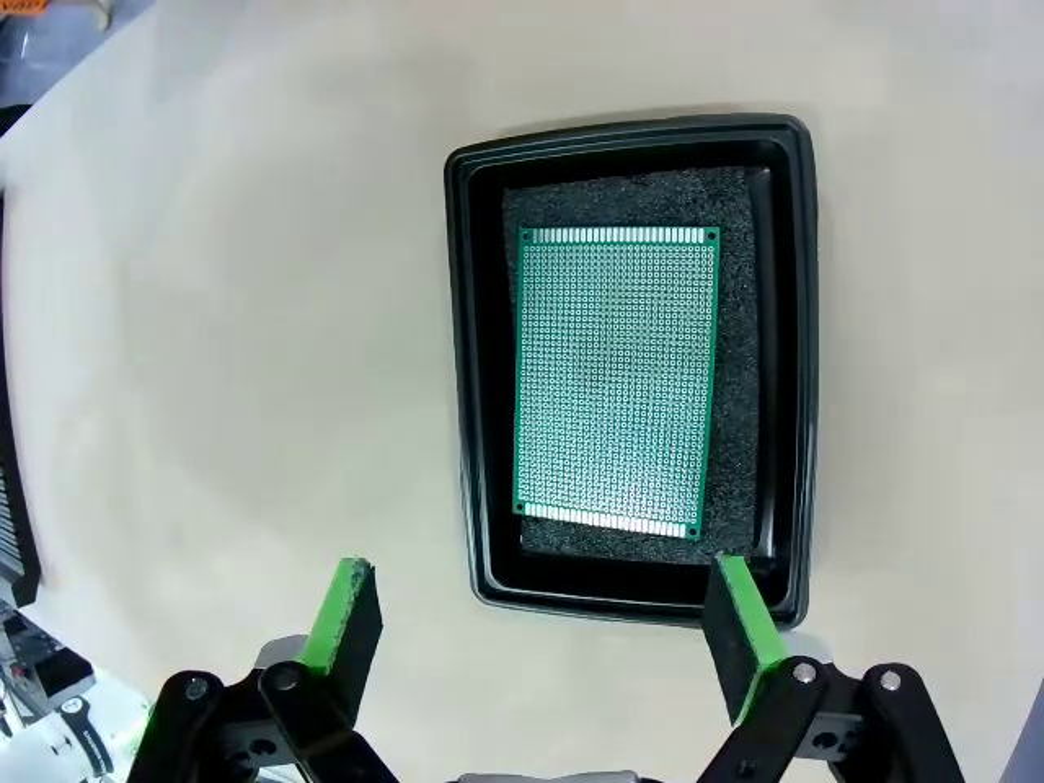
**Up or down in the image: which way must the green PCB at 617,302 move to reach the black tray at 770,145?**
up

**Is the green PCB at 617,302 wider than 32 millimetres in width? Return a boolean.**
True

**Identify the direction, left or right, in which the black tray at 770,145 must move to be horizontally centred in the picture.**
left

